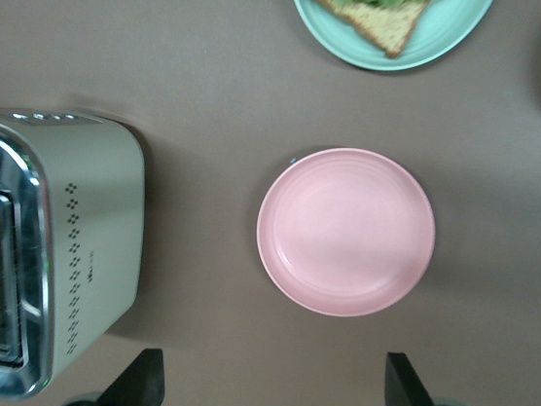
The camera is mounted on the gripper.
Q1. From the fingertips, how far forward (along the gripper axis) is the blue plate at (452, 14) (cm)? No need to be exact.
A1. approx. 23 centimeters

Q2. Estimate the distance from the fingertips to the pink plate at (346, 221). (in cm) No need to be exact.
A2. approx. 29 centimeters

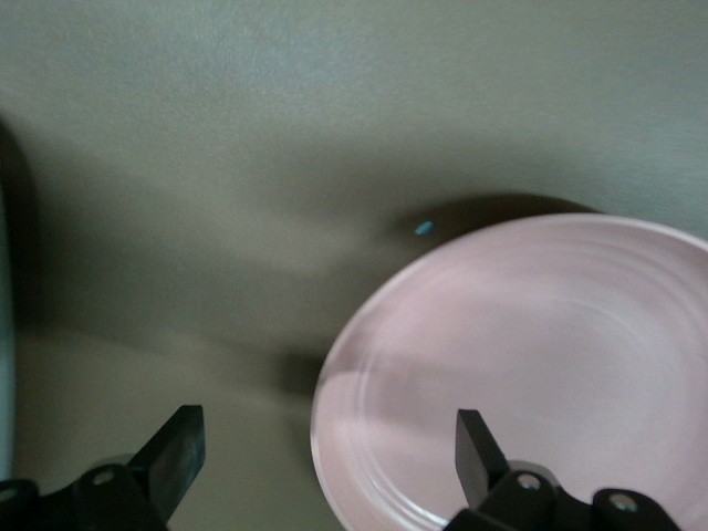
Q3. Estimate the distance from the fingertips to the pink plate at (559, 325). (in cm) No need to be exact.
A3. approx. 11 centimeters

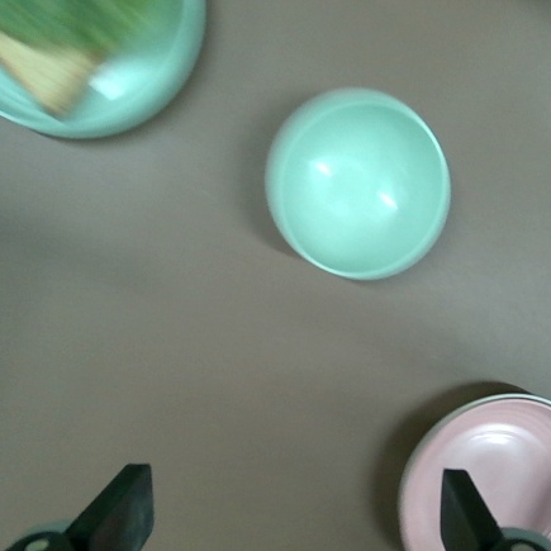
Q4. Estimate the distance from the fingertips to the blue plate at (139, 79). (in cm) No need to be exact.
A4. approx. 35 centimeters

